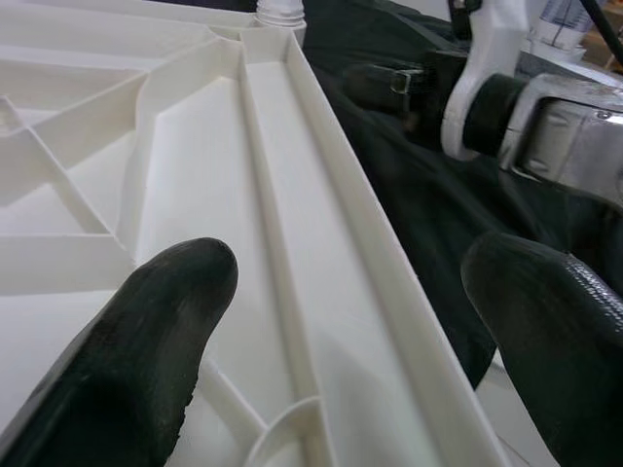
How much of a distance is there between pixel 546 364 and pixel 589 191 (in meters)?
0.16

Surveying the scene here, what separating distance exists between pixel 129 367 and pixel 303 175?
0.16m

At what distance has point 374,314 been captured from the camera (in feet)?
0.47

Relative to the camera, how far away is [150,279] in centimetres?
7.1

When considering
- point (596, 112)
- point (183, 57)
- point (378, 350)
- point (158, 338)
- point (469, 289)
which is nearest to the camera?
point (158, 338)

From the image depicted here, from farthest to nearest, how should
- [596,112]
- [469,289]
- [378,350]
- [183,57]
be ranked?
1. [183,57]
2. [596,112]
3. [378,350]
4. [469,289]

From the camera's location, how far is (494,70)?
0.21 meters

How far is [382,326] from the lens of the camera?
0.14 metres

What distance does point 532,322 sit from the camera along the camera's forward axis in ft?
0.25

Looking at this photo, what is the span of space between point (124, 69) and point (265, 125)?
0.274ft

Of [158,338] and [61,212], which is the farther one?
[61,212]

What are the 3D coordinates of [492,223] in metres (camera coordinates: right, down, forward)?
(0.112, -0.006, 0.248)

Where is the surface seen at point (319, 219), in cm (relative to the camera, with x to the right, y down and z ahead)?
(0.3, -0.6, 18.1)

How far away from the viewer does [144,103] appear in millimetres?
215

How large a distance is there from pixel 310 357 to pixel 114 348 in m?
0.07

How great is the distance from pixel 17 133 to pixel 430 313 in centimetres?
16.3

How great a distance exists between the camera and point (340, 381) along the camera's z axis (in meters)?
0.12

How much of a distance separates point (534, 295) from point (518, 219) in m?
0.20

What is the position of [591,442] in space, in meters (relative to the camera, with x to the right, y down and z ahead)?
(0.044, 0.033, 0.062)

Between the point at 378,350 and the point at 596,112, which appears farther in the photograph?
the point at 596,112

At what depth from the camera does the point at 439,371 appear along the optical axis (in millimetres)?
115

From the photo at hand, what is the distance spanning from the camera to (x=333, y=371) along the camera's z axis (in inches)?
4.87

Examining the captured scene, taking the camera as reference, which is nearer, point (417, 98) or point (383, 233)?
point (383, 233)
